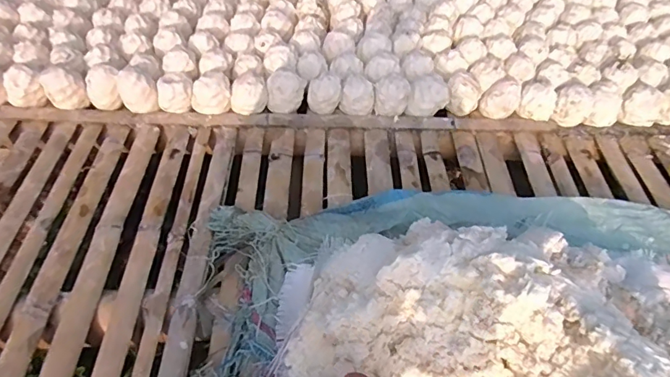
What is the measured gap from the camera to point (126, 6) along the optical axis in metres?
1.190

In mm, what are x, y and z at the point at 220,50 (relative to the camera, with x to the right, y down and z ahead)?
(-262, -316, 1088)

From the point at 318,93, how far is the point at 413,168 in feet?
0.868

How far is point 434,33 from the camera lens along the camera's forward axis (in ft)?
3.933

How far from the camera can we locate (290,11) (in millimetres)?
1223

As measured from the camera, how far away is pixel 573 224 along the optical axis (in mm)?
872

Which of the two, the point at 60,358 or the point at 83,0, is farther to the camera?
the point at 83,0

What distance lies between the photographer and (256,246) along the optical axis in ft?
2.601

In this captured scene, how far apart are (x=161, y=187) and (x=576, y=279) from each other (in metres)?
0.731

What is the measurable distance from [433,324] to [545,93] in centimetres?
65.9

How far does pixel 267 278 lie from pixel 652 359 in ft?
1.708

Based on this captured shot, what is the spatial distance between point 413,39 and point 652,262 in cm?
69.9

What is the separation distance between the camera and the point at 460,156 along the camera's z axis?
1.029 meters

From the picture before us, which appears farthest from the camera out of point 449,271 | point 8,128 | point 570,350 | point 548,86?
point 548,86

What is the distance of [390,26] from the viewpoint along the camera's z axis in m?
1.222

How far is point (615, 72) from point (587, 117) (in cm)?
14.7

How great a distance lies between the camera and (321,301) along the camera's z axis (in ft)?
2.259

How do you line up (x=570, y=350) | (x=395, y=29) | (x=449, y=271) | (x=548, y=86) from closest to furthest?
(x=570, y=350) < (x=449, y=271) < (x=548, y=86) < (x=395, y=29)

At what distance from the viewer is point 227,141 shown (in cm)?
100.8

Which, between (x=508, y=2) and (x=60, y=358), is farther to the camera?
(x=508, y=2)

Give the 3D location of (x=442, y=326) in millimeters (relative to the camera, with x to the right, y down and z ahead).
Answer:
(149, 192, 657)

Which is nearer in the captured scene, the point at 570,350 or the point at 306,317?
the point at 570,350

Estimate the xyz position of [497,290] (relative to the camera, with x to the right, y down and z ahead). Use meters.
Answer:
(0.213, 0.134, 0.620)
